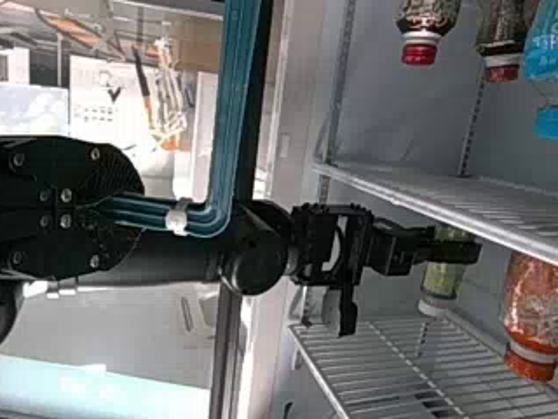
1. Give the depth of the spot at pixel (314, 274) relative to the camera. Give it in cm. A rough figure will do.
41 cm
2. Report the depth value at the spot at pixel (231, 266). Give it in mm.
356 mm
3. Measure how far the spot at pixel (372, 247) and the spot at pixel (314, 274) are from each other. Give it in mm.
69 mm
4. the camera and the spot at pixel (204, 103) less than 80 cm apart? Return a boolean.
false
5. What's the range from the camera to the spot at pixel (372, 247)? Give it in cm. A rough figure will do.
41 cm
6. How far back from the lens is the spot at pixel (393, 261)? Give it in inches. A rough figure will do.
16 in
